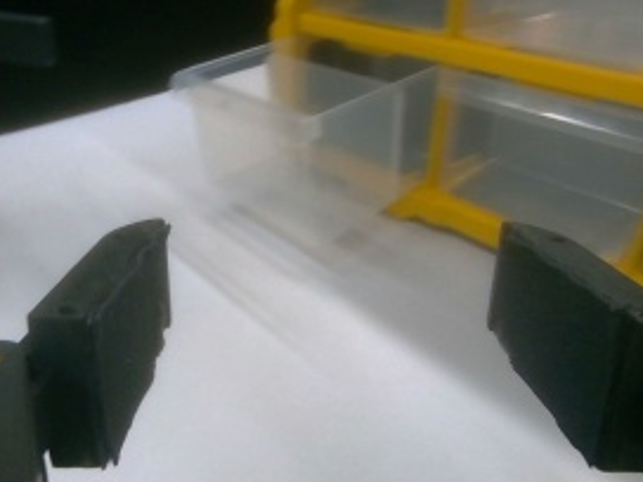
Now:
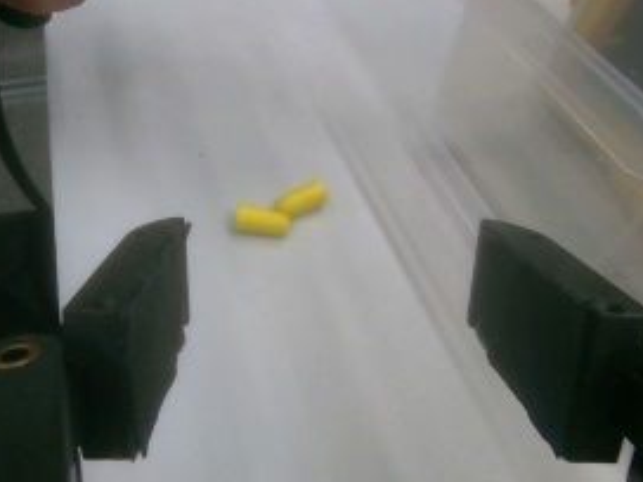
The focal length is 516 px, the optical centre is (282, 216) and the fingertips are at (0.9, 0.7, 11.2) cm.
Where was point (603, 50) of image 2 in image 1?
[313, 113]
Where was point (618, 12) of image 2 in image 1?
[303, 87]
